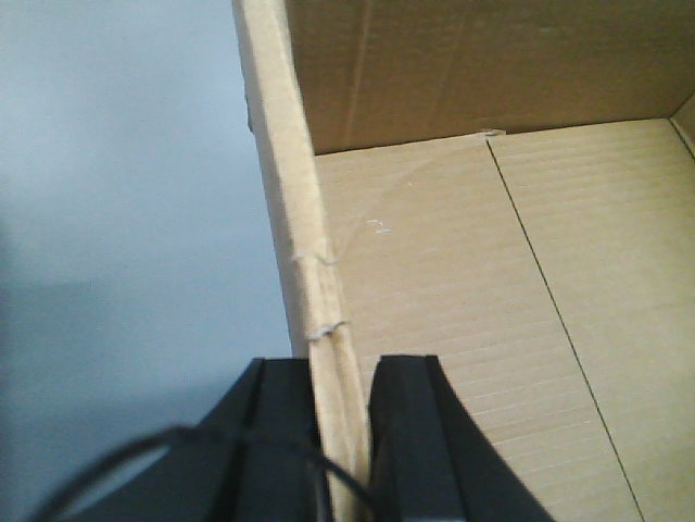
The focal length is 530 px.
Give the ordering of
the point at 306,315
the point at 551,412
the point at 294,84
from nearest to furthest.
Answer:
the point at 306,315 → the point at 294,84 → the point at 551,412

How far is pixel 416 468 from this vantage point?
3.04 inches

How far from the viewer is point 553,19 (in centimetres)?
26.8

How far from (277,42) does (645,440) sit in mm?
289

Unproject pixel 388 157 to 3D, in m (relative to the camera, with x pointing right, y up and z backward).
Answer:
(0.035, 0.053, -0.354)

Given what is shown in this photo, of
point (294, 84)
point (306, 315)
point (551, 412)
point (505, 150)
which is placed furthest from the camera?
point (505, 150)

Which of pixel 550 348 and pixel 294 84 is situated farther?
pixel 550 348

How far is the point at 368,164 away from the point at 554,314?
14.6 cm

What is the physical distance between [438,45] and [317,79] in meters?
0.06

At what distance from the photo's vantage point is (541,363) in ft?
1.00

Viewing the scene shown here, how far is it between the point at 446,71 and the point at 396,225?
9.5 centimetres

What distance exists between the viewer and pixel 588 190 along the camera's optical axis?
1.167 feet

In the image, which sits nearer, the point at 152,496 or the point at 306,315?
the point at 152,496

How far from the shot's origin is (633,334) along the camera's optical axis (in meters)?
0.32

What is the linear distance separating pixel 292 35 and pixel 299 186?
0.516 ft

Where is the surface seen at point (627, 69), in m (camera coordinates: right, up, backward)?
(0.174, 0.100, -0.322)

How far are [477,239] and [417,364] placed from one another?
24.1 cm

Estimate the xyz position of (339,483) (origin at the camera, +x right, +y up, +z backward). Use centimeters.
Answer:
(0.1, -3.9, -8.6)

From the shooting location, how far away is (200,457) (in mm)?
75

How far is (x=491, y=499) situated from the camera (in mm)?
71

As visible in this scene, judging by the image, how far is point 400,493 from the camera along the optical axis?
72mm

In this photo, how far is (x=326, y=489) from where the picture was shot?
0.08 meters

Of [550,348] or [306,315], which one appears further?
[550,348]
